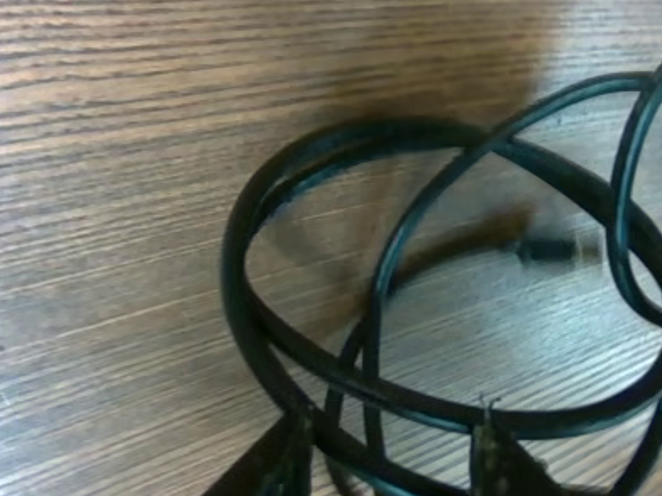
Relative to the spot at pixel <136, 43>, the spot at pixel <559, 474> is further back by 11.0 cm.
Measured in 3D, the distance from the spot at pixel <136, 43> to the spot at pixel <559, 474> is 24.9 cm.
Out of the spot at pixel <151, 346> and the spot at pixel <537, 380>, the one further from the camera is the spot at pixel <537, 380>.
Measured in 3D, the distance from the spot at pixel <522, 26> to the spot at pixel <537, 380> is 14.3 cm.
